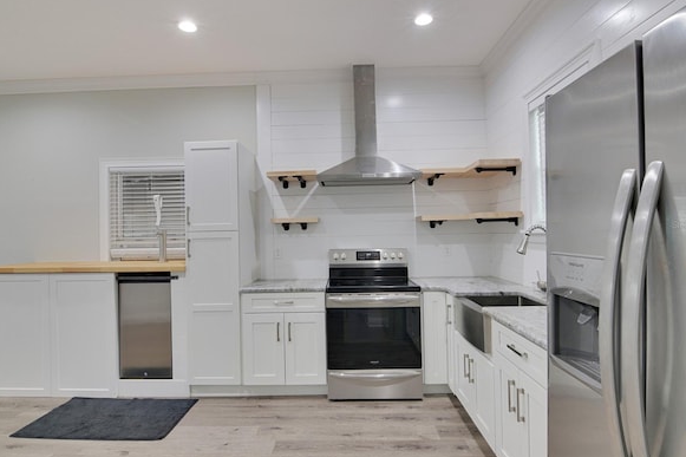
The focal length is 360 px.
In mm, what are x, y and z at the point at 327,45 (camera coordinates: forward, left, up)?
(3112, 134, 1580)

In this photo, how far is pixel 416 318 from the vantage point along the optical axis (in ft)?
9.87

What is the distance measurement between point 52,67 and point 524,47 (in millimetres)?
4191

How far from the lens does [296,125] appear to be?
3659mm

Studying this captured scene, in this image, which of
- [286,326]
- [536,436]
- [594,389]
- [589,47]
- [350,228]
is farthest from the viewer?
[350,228]

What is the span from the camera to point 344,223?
12.0 ft

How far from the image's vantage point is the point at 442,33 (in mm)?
2998

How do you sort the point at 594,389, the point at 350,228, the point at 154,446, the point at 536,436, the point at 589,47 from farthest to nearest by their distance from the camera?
the point at 350,228, the point at 154,446, the point at 589,47, the point at 536,436, the point at 594,389

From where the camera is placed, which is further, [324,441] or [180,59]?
[180,59]

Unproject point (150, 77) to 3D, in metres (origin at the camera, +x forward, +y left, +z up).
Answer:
(3.62, 1.95, 1.53)

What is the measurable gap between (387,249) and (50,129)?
3.71 m

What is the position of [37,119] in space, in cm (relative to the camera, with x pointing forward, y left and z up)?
(373, 320, 114)

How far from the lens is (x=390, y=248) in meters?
3.56

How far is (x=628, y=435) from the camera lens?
78 cm

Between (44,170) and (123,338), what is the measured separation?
2.08 metres

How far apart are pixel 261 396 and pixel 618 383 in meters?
2.90

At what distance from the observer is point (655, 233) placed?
0.74 metres

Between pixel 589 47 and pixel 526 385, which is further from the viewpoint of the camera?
pixel 589 47

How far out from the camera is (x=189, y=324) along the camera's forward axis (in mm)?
3063

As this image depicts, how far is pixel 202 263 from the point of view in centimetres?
308

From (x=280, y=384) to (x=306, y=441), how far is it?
0.70 metres

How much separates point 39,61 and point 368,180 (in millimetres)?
3205
